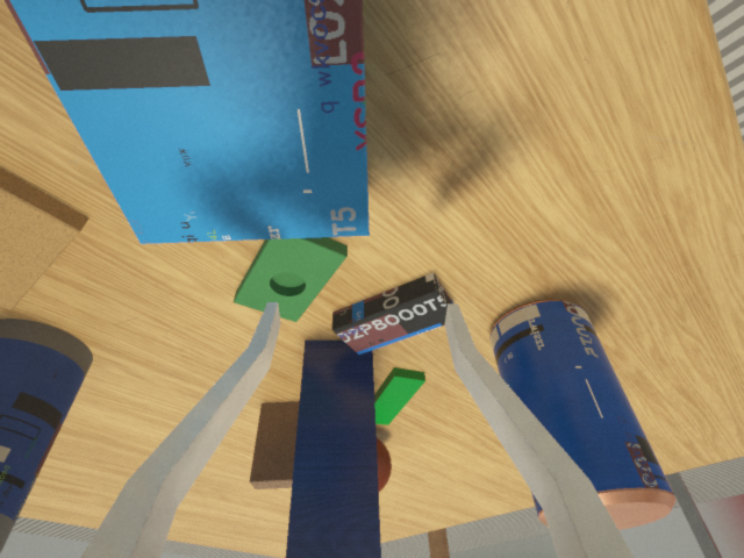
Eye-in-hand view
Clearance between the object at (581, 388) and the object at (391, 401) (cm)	6
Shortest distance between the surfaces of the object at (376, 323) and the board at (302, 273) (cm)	2
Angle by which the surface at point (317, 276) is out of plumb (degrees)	90
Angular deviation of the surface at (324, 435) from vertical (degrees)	0
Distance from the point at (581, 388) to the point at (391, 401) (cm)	17
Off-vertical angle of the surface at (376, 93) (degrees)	90
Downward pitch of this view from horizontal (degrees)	43
